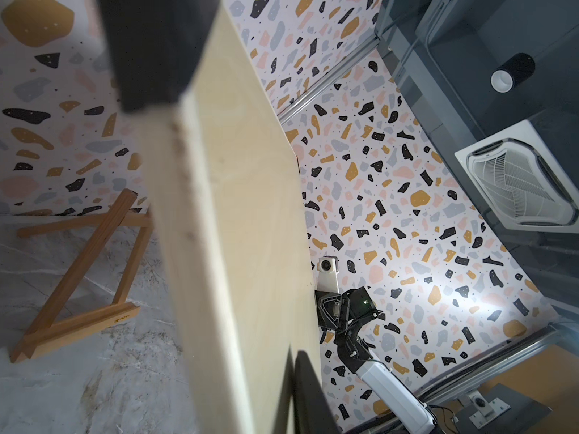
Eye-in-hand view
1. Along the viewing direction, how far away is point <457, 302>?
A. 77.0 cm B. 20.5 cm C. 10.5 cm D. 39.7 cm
A.
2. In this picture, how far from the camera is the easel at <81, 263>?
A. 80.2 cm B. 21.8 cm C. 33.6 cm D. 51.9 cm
C.
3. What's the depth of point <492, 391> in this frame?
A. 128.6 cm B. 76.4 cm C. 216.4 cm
B.
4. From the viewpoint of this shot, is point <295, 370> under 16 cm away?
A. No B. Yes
B.
